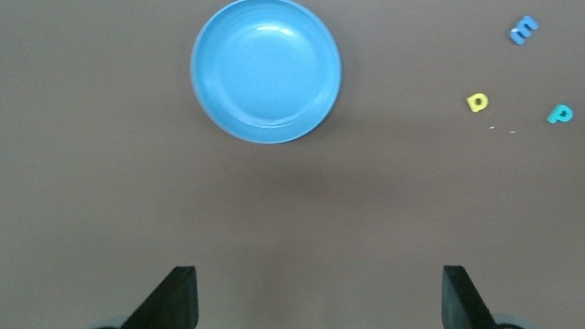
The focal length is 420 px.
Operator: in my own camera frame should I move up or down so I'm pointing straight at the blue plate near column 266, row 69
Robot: Up
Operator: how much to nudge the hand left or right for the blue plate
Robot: Left: 10.2 centimetres
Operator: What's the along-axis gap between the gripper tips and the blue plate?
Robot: 41.7 centimetres
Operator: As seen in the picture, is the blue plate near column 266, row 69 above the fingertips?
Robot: Yes
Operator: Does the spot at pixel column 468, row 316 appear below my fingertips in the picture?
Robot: Yes
